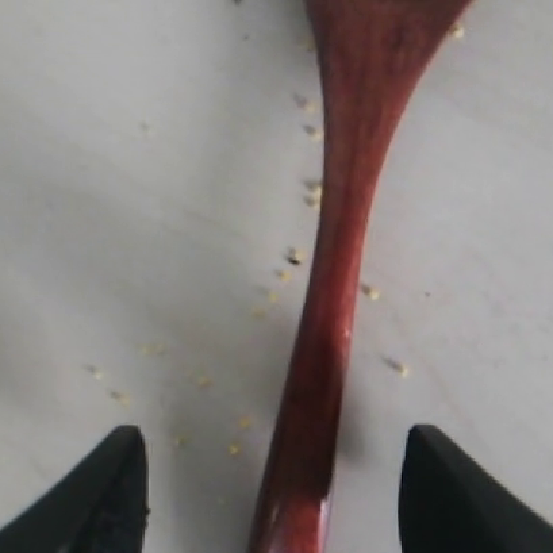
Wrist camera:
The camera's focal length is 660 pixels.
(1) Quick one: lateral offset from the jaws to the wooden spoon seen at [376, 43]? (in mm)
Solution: Right: 18 mm.
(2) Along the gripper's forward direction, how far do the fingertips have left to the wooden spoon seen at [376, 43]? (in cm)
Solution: 2.2 cm.
